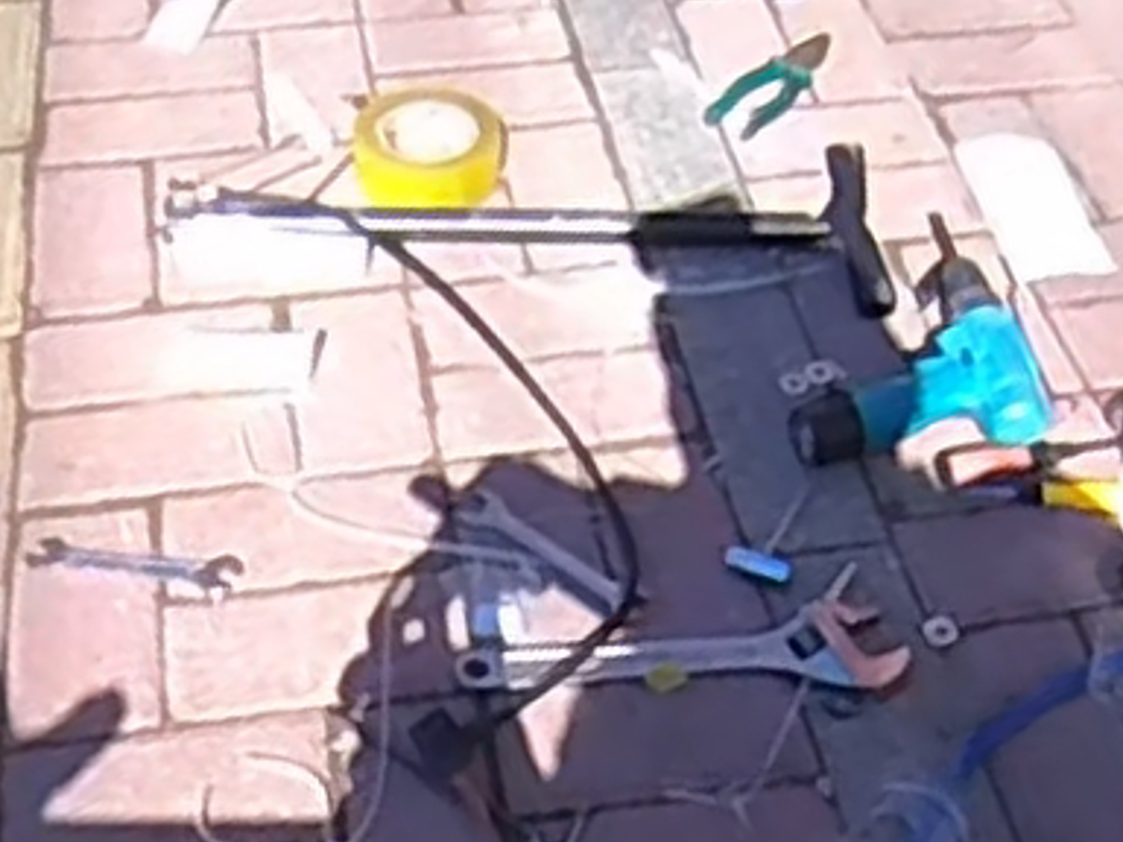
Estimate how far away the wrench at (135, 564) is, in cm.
125.6
